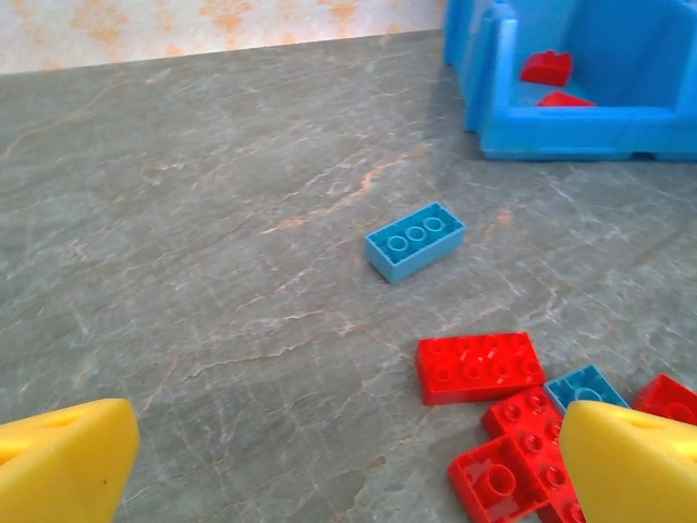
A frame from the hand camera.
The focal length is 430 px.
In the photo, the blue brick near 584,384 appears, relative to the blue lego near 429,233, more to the right.
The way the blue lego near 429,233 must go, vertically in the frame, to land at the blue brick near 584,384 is down.
